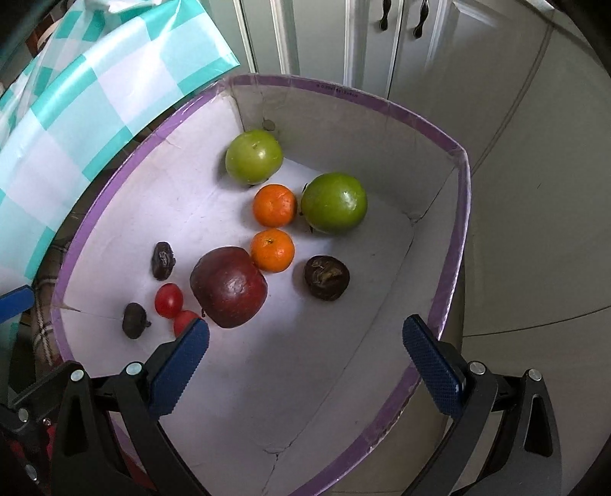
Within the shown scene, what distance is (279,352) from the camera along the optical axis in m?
0.20

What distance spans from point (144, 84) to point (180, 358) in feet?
0.66

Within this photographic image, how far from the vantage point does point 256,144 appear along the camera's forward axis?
0.720ft

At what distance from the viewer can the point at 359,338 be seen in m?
0.20

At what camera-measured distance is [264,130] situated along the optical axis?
245 millimetres

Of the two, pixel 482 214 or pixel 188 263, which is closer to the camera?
pixel 188 263

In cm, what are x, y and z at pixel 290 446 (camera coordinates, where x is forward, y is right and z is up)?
(16.0, -1.5, -17.7)

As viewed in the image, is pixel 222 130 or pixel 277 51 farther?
pixel 277 51

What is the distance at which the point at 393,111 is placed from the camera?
15.2 centimetres

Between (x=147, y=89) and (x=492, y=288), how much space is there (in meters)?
0.65

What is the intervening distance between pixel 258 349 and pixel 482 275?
532 millimetres

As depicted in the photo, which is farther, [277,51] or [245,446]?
[277,51]

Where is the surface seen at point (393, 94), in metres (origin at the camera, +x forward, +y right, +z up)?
(0.377, 0.176, 0.323)

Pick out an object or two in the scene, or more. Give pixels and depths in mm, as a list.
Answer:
- dark red apple (228, 287): 171 mm

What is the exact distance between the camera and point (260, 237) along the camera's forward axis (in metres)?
0.21

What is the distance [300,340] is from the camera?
202 mm

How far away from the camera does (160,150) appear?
0.17 meters

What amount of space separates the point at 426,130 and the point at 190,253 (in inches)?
10.17
